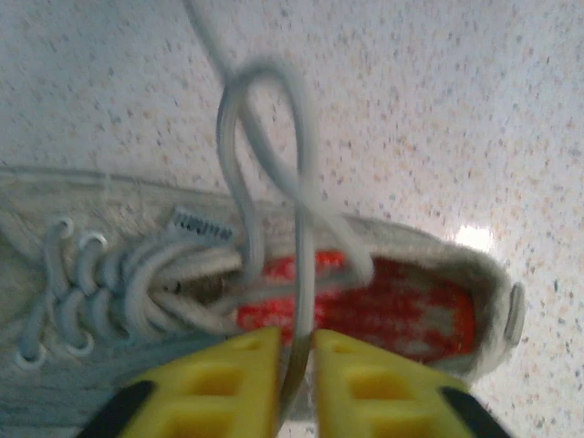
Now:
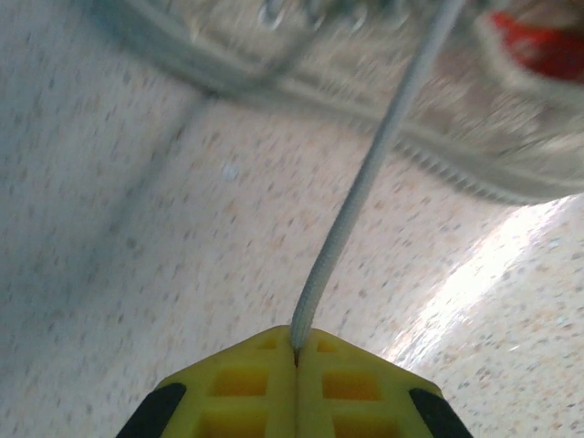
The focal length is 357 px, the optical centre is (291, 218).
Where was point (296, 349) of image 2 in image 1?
on the gripper
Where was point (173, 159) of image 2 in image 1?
out of view
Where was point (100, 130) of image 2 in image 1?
out of view
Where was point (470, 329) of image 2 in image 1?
out of view
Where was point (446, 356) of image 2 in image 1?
out of view
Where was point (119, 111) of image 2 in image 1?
out of view
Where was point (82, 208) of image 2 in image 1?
out of view
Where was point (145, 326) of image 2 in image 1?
out of view
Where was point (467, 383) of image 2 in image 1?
out of view
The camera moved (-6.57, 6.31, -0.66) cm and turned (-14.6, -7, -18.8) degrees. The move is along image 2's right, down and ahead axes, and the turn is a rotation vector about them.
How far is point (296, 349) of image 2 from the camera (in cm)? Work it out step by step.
In image 1: it moves with the camera, so can't triangulate
Depth by eye ≈ 7.8 cm
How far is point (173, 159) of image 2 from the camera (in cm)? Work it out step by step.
In image 1: out of view, so can't triangulate
Depth by eye ≈ 18.4 cm
